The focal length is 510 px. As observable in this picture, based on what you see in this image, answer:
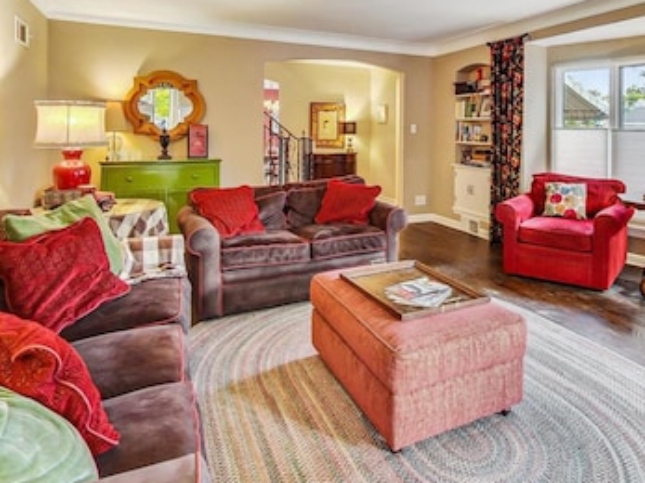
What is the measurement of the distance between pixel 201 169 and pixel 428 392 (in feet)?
13.7

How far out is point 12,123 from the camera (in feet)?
13.3

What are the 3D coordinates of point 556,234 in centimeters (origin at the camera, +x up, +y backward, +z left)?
(5, -384, -189)

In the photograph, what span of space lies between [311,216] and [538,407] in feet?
8.39

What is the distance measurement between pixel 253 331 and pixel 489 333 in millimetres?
1694

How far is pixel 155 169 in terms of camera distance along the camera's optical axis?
5.42 metres

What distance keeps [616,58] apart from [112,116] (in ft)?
16.6

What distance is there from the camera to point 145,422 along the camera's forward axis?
5.05ft

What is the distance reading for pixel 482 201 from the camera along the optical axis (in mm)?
5863

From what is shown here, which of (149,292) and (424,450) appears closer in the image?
(424,450)

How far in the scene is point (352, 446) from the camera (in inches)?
83.1

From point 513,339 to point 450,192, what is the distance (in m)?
4.67

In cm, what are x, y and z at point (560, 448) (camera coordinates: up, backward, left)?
(-82, -197, -95)

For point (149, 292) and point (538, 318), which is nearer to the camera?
point (149, 292)

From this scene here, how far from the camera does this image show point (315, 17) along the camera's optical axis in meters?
5.02

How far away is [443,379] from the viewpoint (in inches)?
79.1

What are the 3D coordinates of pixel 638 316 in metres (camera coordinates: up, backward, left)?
(-0.52, -3.18, -2.14)

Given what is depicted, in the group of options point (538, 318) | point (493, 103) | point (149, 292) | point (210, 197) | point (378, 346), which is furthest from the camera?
point (493, 103)

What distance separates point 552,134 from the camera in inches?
202

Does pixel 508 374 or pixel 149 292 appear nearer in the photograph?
pixel 508 374

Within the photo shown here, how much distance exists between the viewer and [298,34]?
5.74 meters

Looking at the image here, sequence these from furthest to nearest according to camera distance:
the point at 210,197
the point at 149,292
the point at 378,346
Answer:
the point at 210,197 → the point at 149,292 → the point at 378,346

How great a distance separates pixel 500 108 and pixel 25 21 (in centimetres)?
434
